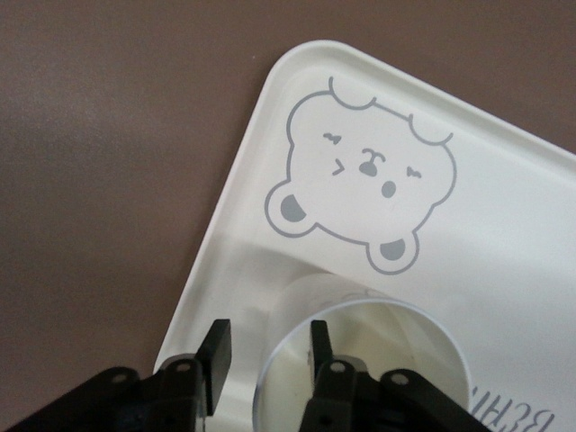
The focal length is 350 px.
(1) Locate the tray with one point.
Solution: (505, 225)
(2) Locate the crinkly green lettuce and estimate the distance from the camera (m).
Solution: I can't find the crinkly green lettuce in this picture.
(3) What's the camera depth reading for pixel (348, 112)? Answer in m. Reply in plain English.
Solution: Around 0.193 metres.
